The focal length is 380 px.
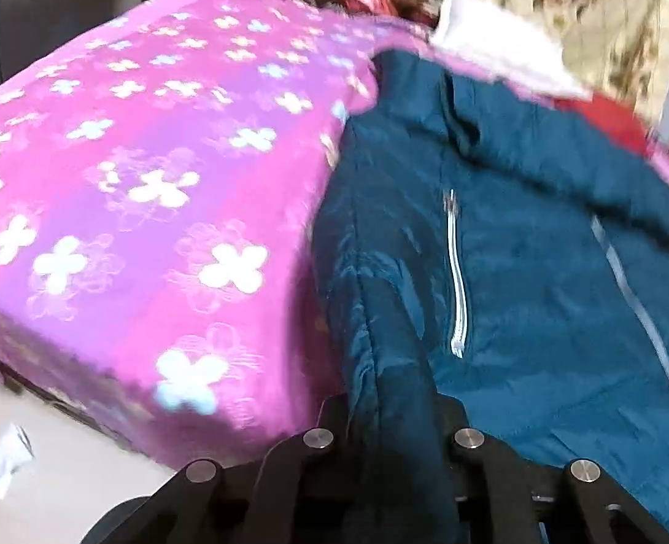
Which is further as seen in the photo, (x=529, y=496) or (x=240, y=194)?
(x=240, y=194)

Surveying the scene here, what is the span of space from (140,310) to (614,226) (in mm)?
435

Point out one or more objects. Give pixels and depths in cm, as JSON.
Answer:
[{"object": "bed", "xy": [105, 219], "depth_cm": 20.8}, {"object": "teal padded jacket", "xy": [547, 317], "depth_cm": 20.8}]

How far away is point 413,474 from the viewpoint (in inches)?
2.68

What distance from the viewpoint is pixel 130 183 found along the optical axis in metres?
0.234

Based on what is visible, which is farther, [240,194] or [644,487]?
[240,194]

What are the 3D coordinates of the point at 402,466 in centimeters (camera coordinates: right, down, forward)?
(1.3, 4.1, 7.0)

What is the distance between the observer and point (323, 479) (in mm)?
70

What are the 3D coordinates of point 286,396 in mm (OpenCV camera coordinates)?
(-23, 58, 169)

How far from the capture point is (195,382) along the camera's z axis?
163mm

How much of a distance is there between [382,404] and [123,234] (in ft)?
0.628

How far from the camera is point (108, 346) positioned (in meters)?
0.161

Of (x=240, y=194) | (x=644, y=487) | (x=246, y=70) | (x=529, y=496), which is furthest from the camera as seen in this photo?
(x=246, y=70)

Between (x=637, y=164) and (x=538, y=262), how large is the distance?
10.98 inches

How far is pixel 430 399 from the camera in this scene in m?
0.089

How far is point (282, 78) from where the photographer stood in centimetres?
39.7

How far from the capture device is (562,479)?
0.061 m

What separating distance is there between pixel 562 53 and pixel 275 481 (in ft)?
4.529
